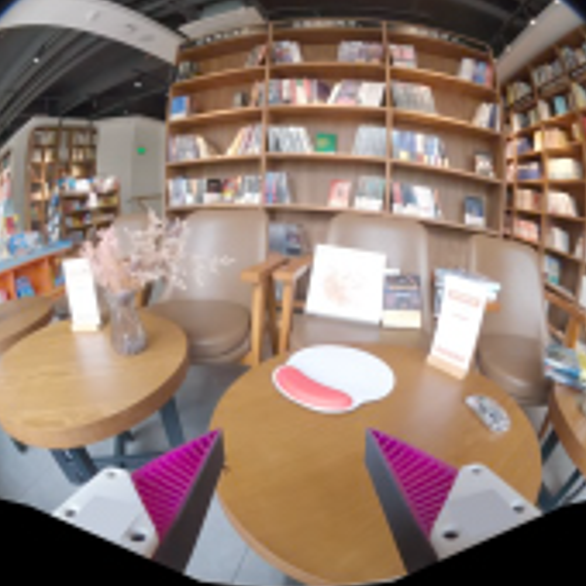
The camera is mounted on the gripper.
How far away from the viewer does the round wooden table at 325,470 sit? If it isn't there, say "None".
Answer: 37.2cm
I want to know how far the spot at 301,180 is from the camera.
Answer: 232.8cm
